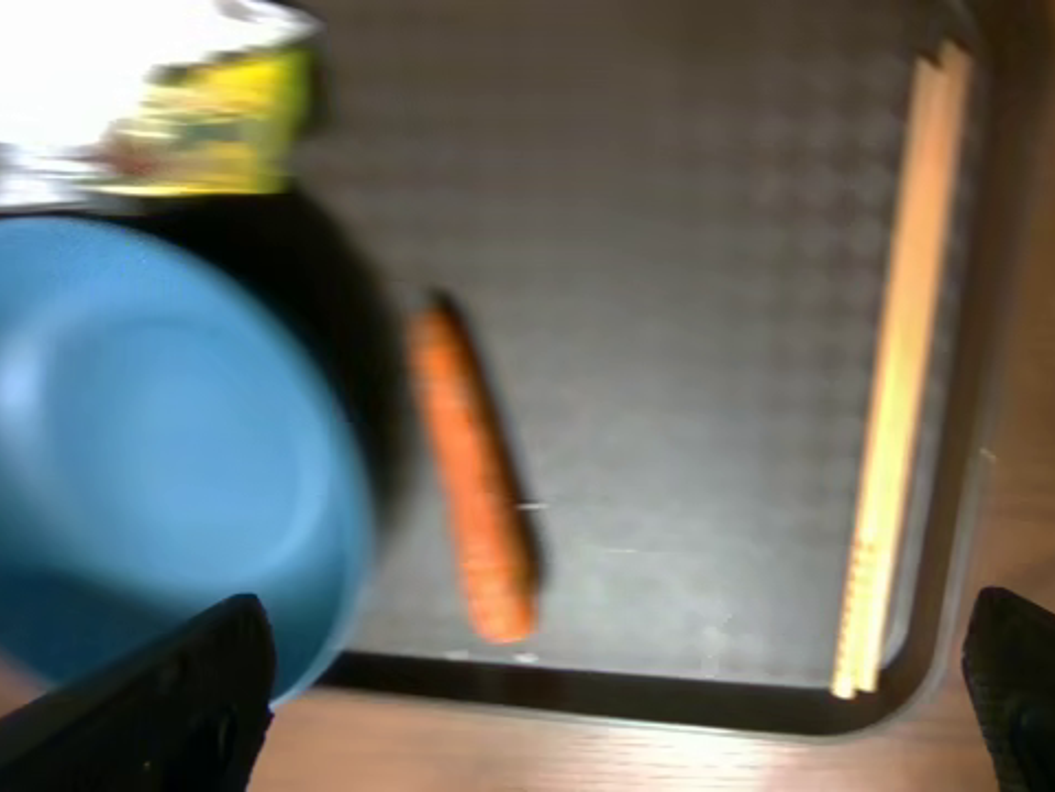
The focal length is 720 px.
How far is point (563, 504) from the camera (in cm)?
29.2
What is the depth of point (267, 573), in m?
0.317
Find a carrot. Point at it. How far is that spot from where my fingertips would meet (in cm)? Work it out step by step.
Where the fingertips would meet: pixel (601, 655), depth ≈ 9.5 cm
Carrot: pixel (489, 531), depth ≈ 27.2 cm
Forward = object depth − fingertip depth = 27.2 − 9.5 = 17.7 cm
Right of the fingertips ≈ -4.3 cm
Down from the fingertips ≈ 1.8 cm
Straight-line distance = √(forward² + right² + down²) = √(17.7² + (-4.3)² + 1.8²) = 18.3 cm
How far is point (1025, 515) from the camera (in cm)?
27.1
